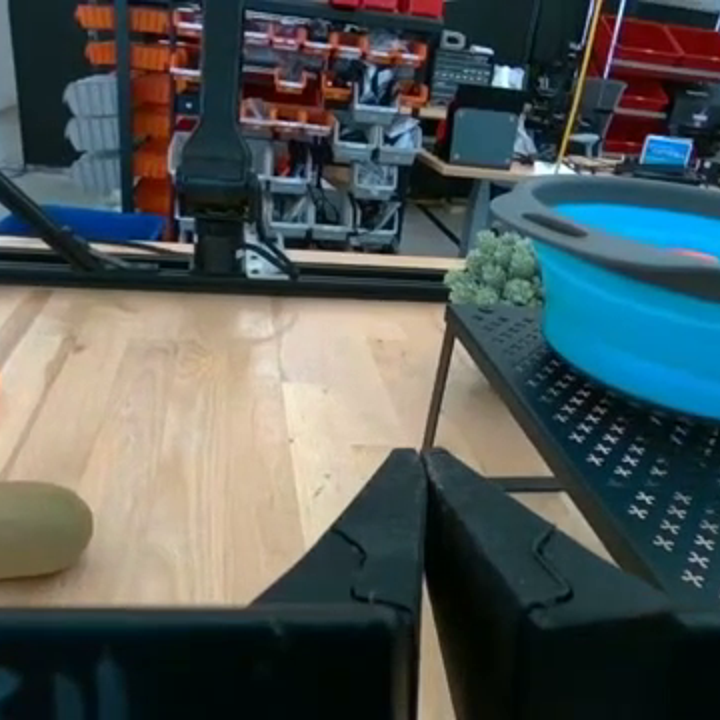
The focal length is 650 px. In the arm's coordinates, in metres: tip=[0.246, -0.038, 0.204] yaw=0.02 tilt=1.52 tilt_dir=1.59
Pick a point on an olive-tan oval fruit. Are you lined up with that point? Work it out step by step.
Olive-tan oval fruit: at (15, 523)
Going straight down, the gripper lands: below the picture
Error right in the picture ≈ -0.169 m
Error up in the picture ≈ 0.172 m
Picture right, in the arm's axes = (cos(yaw), sin(yaw)) = (cos(0.02), sin(0.02)) = (1.000, 0.020)
Picture up, in the arm's axes = (-sin(yaw), cos(yaw)) = (-0.020, 1.000)
Move = error right * picture right + error up * picture up = -0.169 * (1.000, 0.020) + 0.172 * (-0.020, 1.000) = (-0.172, 0.169) m
New position = tip + move = (0.246, -0.038) + (-0.172, 0.169) = (0.074, 0.131) m
Distance to move = sqrt((-0.172)^2 + 0.169^2) = 0.241 m
Lined up (within 0.02 m)? 0.241 >= 0.02, so no
